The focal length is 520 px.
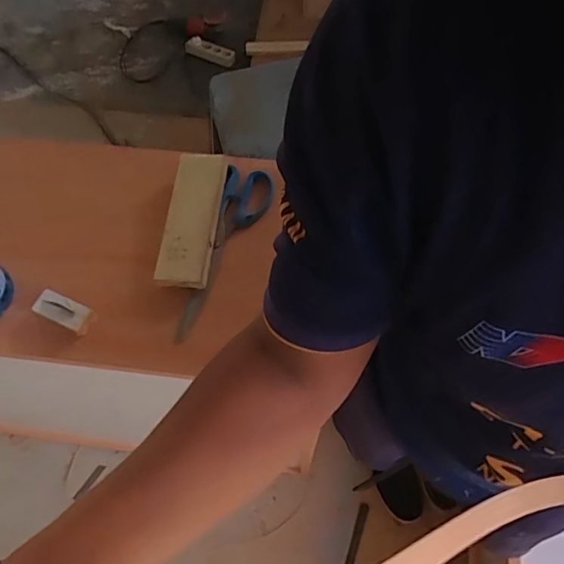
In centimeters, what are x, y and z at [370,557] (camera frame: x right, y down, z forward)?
(21.1, 65.5, 123.5)

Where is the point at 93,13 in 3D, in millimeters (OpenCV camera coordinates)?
(-759, -1081, 2090)

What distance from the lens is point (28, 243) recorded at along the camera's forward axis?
0.564m

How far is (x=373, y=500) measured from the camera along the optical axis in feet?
4.304

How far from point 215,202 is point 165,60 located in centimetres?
166.3

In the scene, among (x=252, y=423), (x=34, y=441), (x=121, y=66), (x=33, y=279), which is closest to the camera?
(x=252, y=423)

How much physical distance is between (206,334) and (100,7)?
207.3 cm

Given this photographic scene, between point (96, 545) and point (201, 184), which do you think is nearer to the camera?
point (96, 545)

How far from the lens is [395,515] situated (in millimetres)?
1232

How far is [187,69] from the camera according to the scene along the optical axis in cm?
199.3

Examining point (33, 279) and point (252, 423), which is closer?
point (252, 423)

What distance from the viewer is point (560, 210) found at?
197 millimetres

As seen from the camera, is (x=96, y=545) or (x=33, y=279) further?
(x=33, y=279)

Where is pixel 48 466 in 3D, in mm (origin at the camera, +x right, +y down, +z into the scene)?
(-637, 503, 1418)

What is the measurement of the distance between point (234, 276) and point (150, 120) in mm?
1366

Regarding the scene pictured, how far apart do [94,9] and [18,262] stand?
194.6 centimetres

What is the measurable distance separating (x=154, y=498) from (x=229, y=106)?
110.1cm

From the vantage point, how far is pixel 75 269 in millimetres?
549

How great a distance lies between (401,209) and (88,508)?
0.829 ft

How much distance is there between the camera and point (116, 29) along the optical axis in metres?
2.070

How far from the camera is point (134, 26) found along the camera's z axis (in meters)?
2.041

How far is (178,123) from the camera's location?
176.0 centimetres

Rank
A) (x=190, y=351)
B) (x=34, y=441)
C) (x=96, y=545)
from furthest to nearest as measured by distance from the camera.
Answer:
(x=34, y=441) → (x=190, y=351) → (x=96, y=545)
